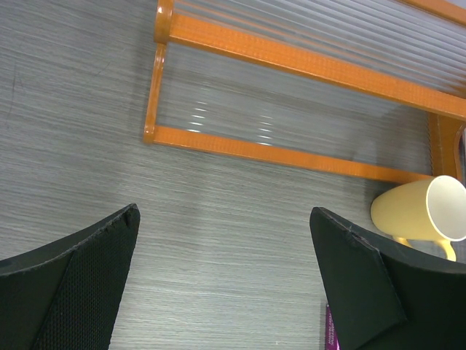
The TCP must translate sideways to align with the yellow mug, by 0.232 m to the right.
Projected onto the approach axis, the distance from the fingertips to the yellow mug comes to 0.100 m.
